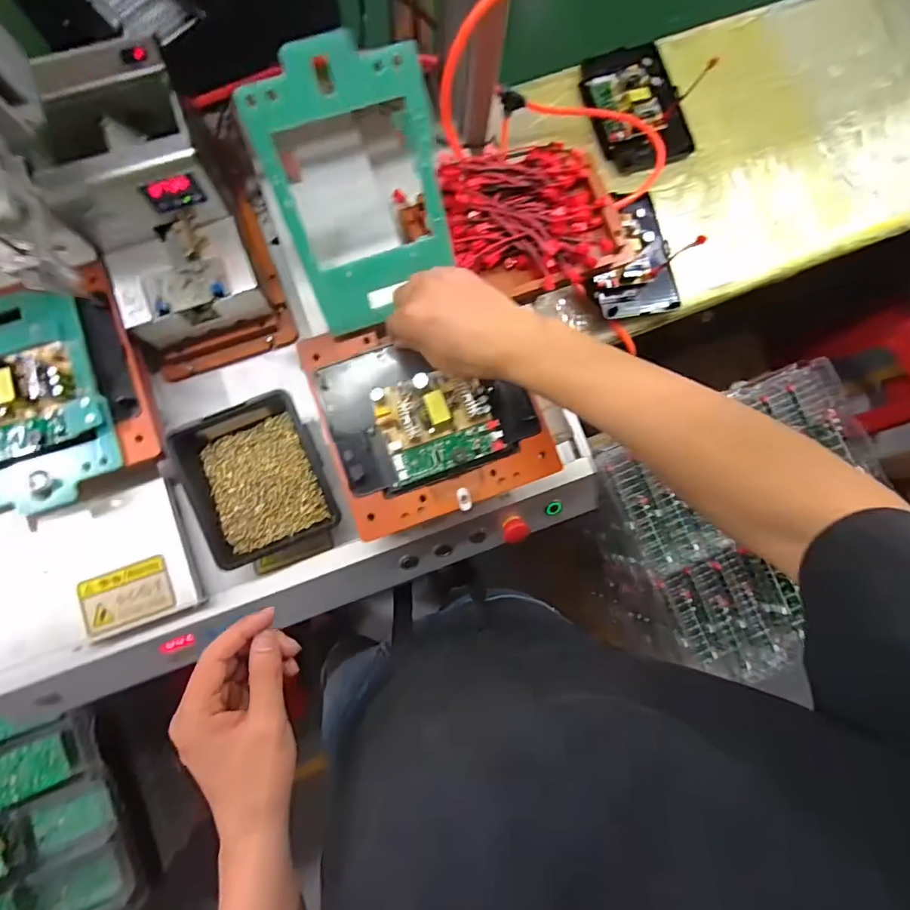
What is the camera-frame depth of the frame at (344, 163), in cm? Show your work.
Edge pixels: (297, 40), (382, 323)
Actual size parallel to the image plane ≈ 24.0 cm
Apparent size = √((382 − 297)² + (323 − 40)²) = 295 px
Focal length ≈ 480 px
Depth = focal length × actual size / apparent size = 480 × 24.0 / 295 = 39.1 cm
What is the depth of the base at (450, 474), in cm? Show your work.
Edge pixels: (336, 468), (534, 400)
Actual size parallel to the image plane ≈ 19.2 cm
Apparent size = √((534 − 336)² + (468 − 400)²) = 209 px
Depth = focal length × actual size / apparent size = 480 × 19.2 / 209 = 44.1 cm
